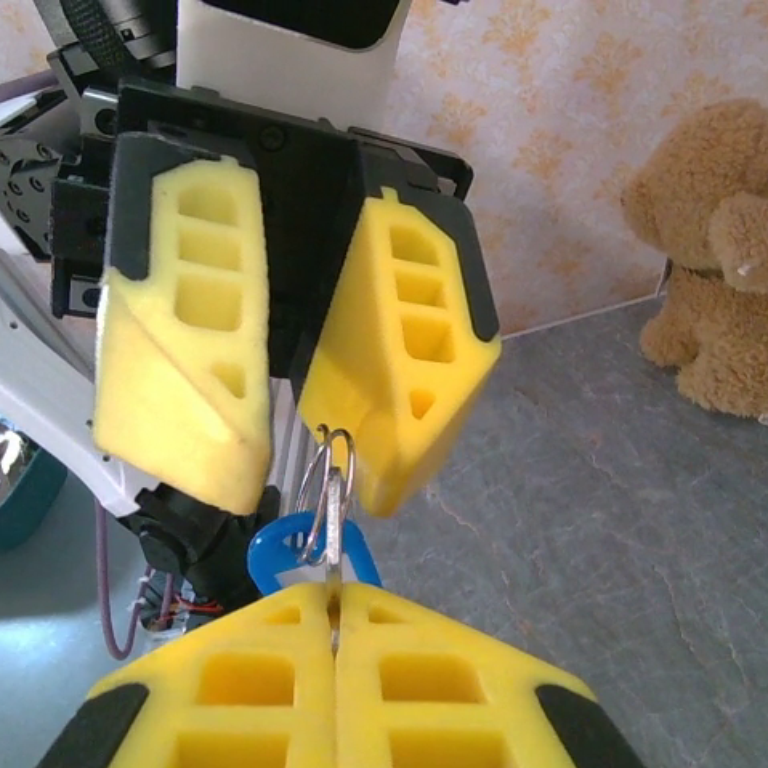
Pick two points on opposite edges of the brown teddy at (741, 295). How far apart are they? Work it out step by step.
Actual size ≈ 22.9 cm
Edge pixels: (716, 104), (758, 417)
Apparent size = √((758 - 716)² + (417 - 104)²) = 316 px
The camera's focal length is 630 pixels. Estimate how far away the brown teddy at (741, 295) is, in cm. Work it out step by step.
Distance from the camera = focal length · actual size / apparent size = 630 · 22.9 / 316 = 45.7 cm
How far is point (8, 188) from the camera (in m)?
0.249
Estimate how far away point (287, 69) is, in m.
0.137
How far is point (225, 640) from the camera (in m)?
0.074
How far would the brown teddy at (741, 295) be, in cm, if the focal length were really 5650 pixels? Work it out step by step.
Distance from the camera = focal length · actual size / apparent size = 5650 · 22.9 / 316 = 409.4 cm
